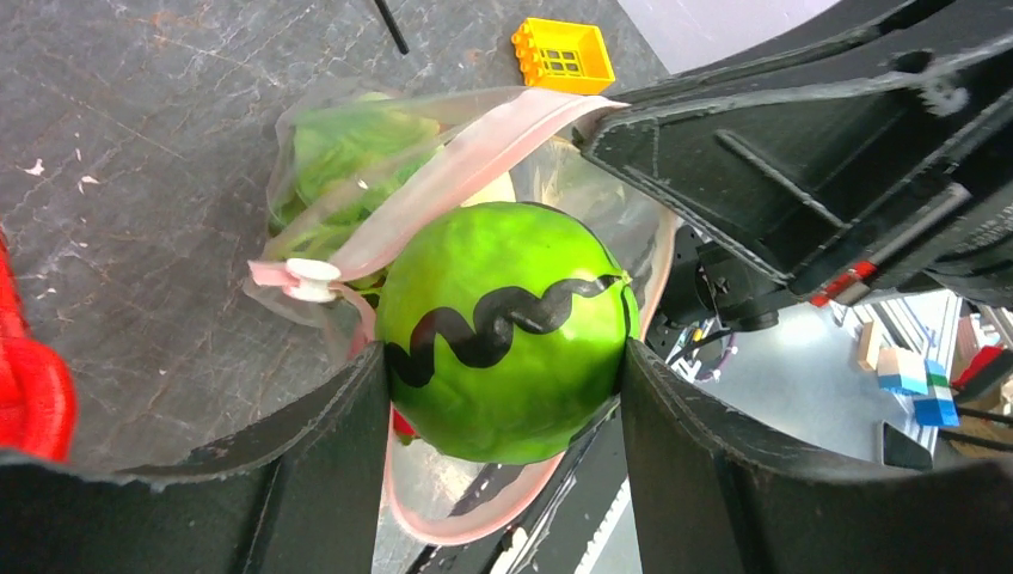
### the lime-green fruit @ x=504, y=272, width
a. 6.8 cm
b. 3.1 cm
a

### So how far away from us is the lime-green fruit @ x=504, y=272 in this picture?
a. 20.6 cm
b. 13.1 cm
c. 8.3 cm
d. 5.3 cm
b

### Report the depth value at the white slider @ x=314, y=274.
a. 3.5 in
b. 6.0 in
b

